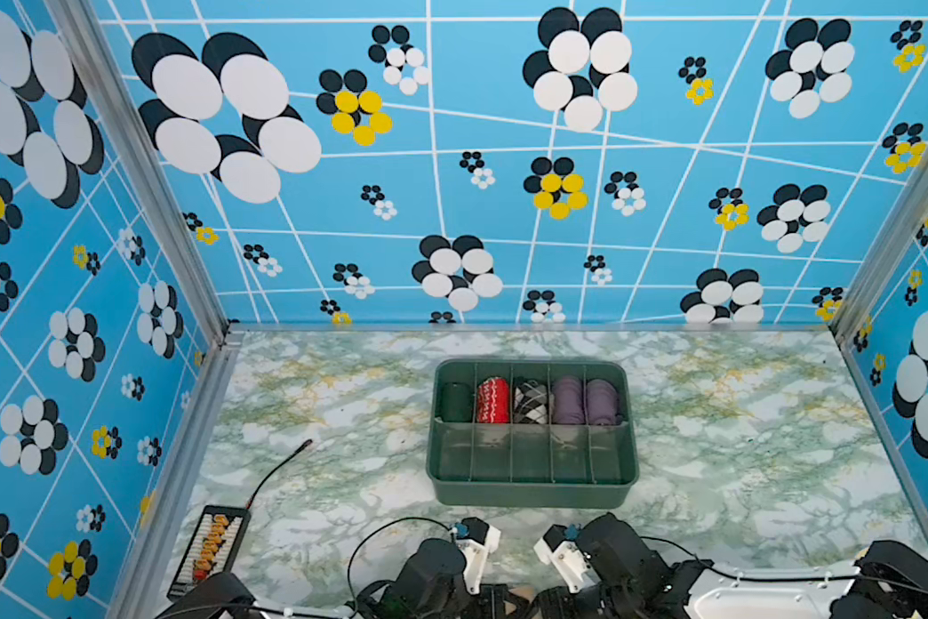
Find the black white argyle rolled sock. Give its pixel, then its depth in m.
(530, 396), 1.044 m
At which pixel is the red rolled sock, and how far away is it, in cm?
(494, 394), 104.9 cm
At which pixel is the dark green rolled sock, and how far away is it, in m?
(457, 399), 1.050 m
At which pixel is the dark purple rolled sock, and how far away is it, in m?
(601, 394), 1.046 m
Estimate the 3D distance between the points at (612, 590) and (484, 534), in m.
0.174
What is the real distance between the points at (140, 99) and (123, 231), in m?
0.189
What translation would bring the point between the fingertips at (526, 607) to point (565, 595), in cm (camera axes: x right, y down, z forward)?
4.3, -4.1, -7.7
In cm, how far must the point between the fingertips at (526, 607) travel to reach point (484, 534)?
12.3
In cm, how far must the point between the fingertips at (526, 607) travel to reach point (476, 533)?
13.0
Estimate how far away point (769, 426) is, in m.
1.087
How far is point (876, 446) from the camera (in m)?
1.058
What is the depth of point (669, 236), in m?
1.122
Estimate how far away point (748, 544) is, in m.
0.949
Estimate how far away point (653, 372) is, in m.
1.159
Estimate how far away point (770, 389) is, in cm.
113.5
